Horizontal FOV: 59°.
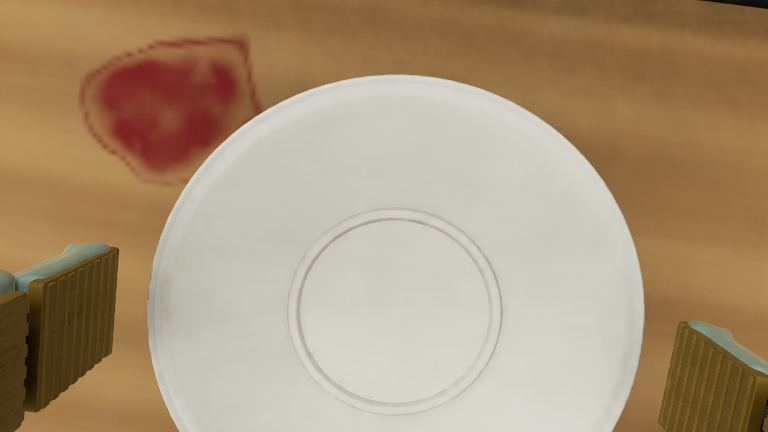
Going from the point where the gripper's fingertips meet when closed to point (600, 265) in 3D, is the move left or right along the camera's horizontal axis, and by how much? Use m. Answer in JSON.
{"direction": "right", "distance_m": 0.062}

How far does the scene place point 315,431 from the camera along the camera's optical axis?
22.2 centimetres

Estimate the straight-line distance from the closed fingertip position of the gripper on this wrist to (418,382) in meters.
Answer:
0.03

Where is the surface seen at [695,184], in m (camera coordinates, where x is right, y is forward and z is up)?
(0.140, 0.308, 0.014)

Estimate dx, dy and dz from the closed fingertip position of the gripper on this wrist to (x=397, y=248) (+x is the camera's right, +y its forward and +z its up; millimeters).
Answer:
(2, 20, 26)

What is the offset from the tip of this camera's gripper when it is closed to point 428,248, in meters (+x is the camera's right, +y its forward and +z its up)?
(0.011, 0.020, 0.026)

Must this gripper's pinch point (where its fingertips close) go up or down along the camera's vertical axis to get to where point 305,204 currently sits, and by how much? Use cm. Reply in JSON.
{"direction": "up", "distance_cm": 4.0}

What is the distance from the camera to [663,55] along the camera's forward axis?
0.30 meters

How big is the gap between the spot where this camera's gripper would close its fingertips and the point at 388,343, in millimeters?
25

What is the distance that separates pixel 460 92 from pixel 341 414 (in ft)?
0.36

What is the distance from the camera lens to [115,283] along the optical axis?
197 mm

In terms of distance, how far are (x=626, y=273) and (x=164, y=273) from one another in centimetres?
13.7

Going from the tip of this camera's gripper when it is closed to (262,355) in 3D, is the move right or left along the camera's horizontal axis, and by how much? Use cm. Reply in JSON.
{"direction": "left", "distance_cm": 4.1}

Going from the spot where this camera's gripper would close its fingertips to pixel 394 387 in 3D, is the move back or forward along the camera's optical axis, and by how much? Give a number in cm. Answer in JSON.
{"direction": "forward", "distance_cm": 2.7}

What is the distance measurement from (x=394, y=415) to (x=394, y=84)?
0.11 metres

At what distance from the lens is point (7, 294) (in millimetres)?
147

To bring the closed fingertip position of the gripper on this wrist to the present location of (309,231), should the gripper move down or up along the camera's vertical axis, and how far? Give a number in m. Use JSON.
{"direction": "up", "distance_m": 0.031}

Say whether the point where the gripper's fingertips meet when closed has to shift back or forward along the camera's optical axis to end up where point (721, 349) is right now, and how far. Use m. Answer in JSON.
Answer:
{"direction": "back", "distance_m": 0.020}

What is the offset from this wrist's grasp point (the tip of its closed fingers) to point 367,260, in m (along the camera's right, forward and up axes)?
(-0.008, 0.021, 0.022)

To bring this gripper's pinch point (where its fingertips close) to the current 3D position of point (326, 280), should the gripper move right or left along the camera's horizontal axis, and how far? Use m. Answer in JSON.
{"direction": "left", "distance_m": 0.021}
